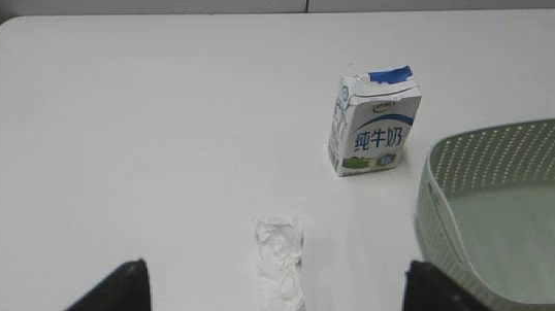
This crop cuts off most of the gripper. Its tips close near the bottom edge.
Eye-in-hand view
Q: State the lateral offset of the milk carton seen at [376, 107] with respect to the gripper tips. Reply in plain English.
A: My estimate is 0.091 meters to the right.
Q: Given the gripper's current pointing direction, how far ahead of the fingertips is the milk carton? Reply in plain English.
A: Something like 0.327 meters.
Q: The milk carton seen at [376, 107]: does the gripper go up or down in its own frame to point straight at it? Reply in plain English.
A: Shift down.
